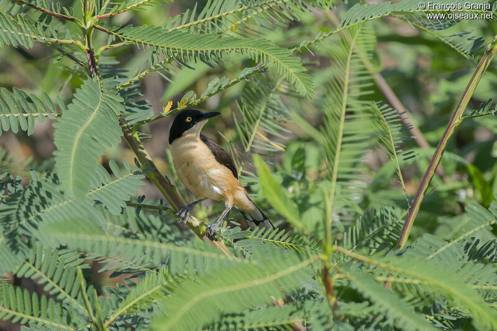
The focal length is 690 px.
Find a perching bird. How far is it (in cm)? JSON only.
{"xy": [209, 171], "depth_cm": 65.3}
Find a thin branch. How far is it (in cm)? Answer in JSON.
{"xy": [390, 97], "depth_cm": 75.8}
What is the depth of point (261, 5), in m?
0.467
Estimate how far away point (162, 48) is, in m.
0.436
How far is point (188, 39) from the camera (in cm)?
43.2
